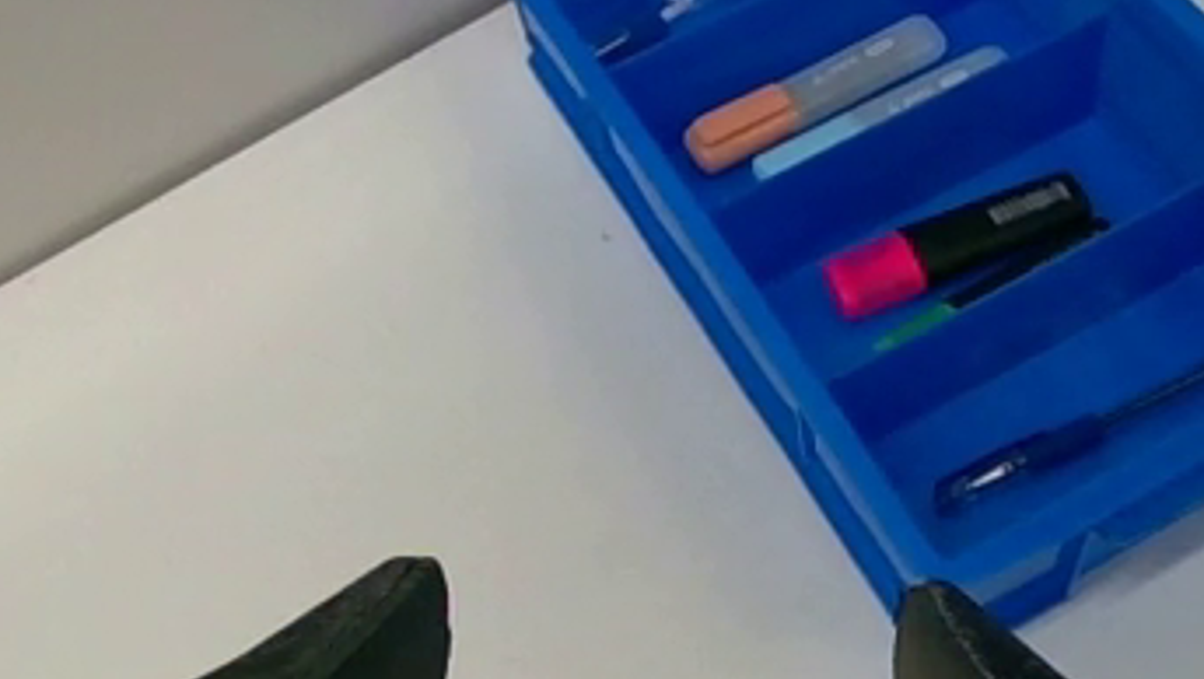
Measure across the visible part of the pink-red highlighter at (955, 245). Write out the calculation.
Actual size ≈ 10.6 cm
Edges: (830, 291), (1086, 198)
Size in pixels = √((1086 - 830)² + (291 - 198)²) = 272 px
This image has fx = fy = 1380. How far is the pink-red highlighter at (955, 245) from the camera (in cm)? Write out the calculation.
Distance from the camera = focal length · actual size / size in pixels = 1380 · 10.6 / 272 = 53.8 cm
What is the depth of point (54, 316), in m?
0.576
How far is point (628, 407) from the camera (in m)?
0.524
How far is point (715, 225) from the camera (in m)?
0.492
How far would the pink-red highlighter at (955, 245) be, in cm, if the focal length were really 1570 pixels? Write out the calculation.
Distance from the camera = focal length · actual size / size in pixels = 1570 · 10.6 / 272 = 61.2 cm
